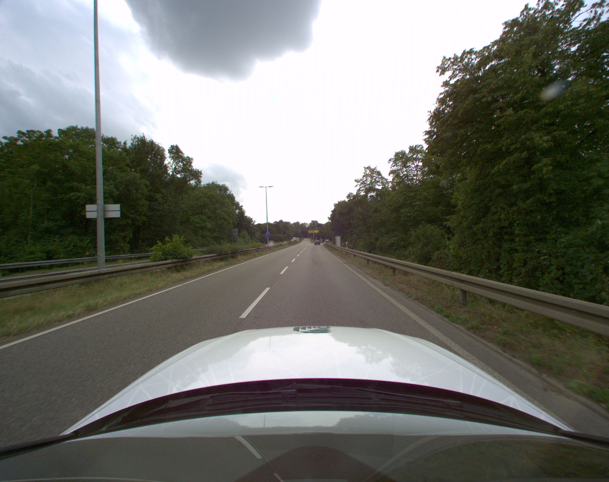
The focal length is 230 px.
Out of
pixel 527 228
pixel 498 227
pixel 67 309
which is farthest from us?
pixel 498 227

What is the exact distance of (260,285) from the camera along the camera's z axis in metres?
7.74

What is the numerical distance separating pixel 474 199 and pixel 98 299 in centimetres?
1207

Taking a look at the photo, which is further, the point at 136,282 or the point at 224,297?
the point at 136,282

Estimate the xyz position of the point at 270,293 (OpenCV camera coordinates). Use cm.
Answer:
(-110, 151, 648)

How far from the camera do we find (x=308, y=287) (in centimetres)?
736

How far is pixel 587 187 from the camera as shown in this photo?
643 cm

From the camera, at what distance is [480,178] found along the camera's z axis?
31.0 feet

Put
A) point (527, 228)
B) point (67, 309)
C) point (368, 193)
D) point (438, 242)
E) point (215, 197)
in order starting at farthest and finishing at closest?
point (215, 197), point (368, 193), point (438, 242), point (527, 228), point (67, 309)

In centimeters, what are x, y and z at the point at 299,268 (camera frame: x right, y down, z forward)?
(-50, 154, 1222)

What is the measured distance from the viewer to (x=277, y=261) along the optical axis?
16327 mm

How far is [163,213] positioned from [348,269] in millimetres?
31354

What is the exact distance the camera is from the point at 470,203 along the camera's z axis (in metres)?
10.1

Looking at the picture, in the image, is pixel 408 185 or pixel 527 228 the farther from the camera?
pixel 408 185

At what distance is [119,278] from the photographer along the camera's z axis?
757 centimetres

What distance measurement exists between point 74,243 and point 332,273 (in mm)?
26032

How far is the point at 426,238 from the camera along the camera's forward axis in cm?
1720

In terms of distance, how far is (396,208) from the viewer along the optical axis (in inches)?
1075

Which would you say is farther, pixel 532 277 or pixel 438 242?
pixel 438 242

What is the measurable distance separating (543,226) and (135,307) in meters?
11.6

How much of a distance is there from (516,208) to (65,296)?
13.0 metres

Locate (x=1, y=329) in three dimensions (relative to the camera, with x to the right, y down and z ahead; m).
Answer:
(-5.00, 1.45, 3.72)

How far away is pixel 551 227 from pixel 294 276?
8.47 metres
